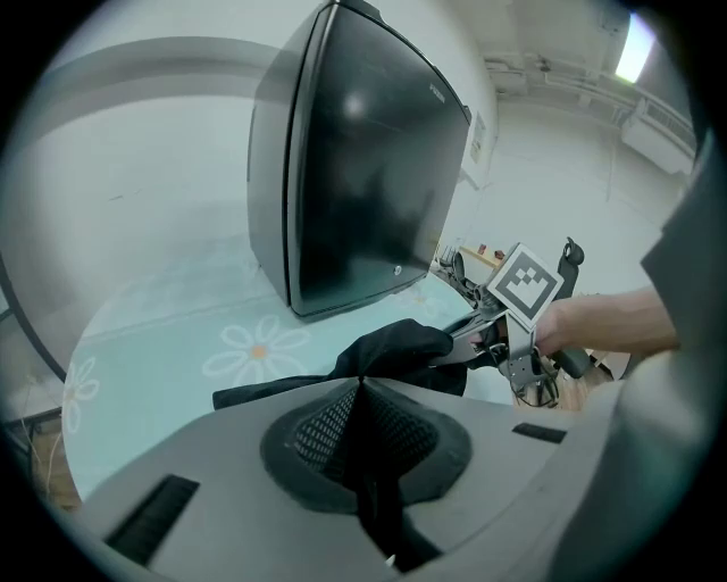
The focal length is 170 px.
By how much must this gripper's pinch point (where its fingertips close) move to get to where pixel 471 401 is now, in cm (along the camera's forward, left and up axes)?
(-4.5, -4.4, 0.0)

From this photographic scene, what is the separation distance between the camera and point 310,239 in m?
0.20

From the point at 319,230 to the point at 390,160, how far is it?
140 mm

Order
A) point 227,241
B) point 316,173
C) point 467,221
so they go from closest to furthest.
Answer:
1. point 316,173
2. point 227,241
3. point 467,221

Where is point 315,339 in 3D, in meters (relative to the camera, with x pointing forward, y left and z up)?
(0.263, 0.075, -0.077)

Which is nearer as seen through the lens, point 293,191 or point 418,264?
point 293,191

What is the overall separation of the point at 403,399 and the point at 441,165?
39.3 centimetres

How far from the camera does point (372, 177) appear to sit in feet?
0.66

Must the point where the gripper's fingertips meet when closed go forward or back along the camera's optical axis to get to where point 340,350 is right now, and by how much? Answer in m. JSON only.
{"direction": "forward", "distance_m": 0.145}

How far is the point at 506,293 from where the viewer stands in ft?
0.44

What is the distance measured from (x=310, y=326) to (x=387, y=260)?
18.3 cm

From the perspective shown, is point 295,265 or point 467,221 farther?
point 467,221

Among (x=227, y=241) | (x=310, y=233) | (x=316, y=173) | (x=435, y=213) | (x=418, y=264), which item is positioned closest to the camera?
(x=316, y=173)

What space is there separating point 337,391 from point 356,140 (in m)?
0.24

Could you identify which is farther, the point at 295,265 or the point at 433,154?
the point at 433,154

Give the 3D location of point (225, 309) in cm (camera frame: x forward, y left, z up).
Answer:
(26.8, 25.4, -3.5)

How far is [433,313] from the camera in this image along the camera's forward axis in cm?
37.5

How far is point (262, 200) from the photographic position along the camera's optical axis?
251 mm

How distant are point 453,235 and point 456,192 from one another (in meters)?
0.64

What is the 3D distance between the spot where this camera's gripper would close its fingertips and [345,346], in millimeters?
162

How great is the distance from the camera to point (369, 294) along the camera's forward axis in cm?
33.3

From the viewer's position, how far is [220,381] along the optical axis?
167mm

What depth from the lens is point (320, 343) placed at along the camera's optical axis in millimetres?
257

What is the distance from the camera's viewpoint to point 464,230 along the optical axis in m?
2.29

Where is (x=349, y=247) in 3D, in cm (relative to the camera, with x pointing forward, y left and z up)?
(24.1, 1.9, 6.3)

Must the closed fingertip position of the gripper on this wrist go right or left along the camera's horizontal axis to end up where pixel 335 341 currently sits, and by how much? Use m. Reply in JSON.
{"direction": "left", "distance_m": 0.051}

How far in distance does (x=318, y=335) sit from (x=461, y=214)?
8.275ft
